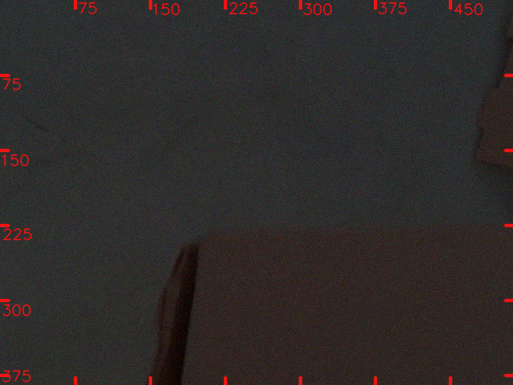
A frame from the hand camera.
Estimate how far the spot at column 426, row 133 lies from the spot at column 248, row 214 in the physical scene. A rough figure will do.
9 centimetres
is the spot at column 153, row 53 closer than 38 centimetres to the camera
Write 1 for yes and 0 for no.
1
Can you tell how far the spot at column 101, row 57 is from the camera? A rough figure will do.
22 centimetres
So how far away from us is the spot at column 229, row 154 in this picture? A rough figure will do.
23 centimetres
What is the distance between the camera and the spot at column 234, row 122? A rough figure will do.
24 centimetres
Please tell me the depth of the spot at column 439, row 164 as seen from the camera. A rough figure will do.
26 centimetres
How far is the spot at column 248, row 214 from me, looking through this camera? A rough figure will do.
23 centimetres
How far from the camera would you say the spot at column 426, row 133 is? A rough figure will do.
26 centimetres
